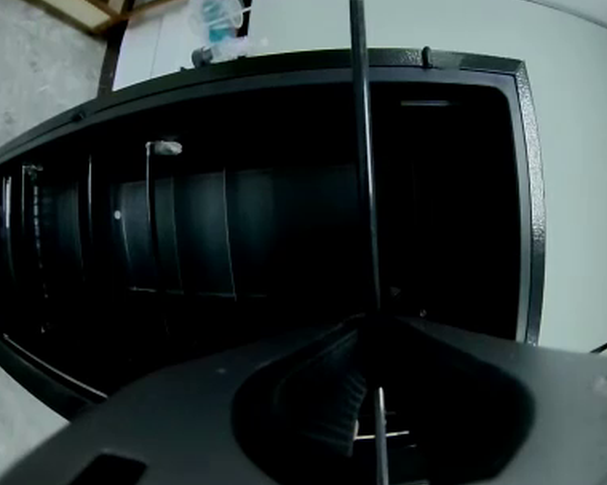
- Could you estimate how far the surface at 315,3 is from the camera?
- ~62.0 cm.
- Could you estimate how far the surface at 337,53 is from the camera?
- ~16.8 cm.
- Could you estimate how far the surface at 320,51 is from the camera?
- ~17.2 cm.
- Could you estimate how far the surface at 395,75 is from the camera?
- ~16.3 cm.
